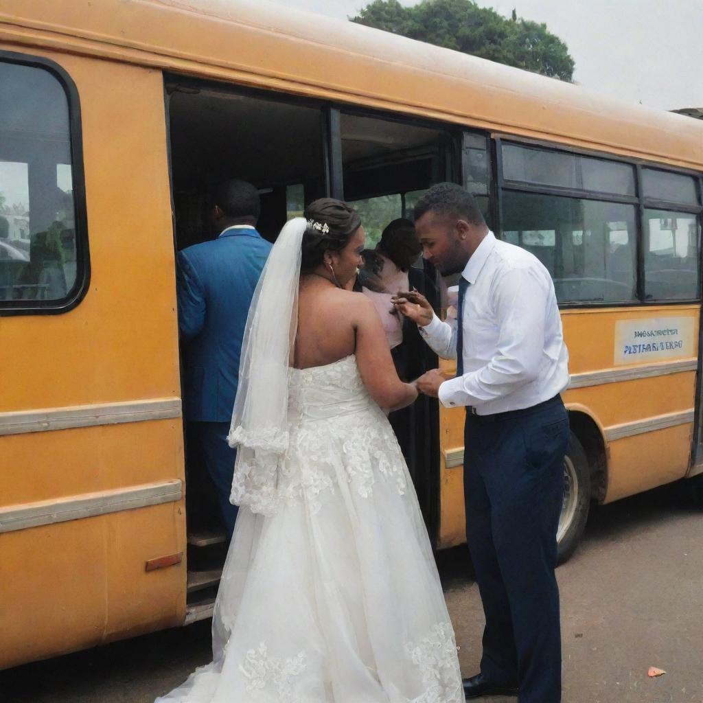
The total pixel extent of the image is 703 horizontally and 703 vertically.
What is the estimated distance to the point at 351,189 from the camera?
18.2ft

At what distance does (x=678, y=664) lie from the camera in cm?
382

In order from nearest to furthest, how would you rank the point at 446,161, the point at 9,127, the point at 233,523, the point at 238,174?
1. the point at 9,127
2. the point at 233,523
3. the point at 446,161
4. the point at 238,174

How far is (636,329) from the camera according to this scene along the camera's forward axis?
544cm

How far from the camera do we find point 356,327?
306 centimetres

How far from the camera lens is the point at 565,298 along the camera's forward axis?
5.00 meters

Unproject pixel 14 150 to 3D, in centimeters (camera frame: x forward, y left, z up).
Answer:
(296, 118, 71)

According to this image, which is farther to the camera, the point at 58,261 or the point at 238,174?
the point at 238,174

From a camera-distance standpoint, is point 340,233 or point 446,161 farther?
point 446,161

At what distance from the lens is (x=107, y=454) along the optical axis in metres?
3.19

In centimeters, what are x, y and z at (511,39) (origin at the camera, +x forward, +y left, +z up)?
(4650, -882, 1724)

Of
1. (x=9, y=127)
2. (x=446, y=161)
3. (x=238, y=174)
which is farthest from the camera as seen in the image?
(x=238, y=174)

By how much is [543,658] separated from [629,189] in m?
3.35

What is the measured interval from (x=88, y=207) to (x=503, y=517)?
1920 mm

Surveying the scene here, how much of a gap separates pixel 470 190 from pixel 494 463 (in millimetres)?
1824

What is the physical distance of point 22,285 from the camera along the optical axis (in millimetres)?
2979

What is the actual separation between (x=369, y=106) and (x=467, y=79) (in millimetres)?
767

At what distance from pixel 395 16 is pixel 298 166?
1751 inches

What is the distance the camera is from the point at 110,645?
415 cm

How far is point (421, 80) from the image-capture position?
13.9 feet

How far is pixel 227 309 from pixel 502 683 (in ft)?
6.42

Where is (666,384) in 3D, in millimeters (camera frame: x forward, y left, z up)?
(5703, -2138, -221)
